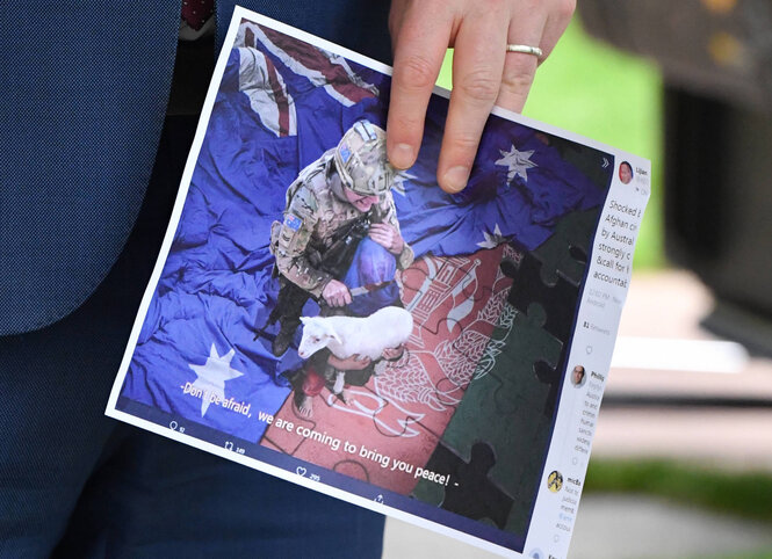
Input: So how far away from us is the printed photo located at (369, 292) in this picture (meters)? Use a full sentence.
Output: The z-distance from the camera to the printed photo located at (369, 292) is 0.640 meters.
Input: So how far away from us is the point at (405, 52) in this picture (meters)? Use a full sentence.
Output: The z-distance from the camera to the point at (405, 52) is 0.625 meters.
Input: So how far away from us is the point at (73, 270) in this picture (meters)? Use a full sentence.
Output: The z-distance from the camera to the point at (73, 270) is 0.614 meters.
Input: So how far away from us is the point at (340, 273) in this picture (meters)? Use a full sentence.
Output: The z-distance from the camera to the point at (340, 273) is 0.638 meters.
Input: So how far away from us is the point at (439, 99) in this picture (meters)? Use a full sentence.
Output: The z-distance from the camera to the point at (439, 99) is 0.652 meters.
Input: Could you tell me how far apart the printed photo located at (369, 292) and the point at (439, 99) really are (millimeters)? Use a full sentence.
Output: The printed photo located at (369, 292) and the point at (439, 99) sit about 104 millimeters from each other.
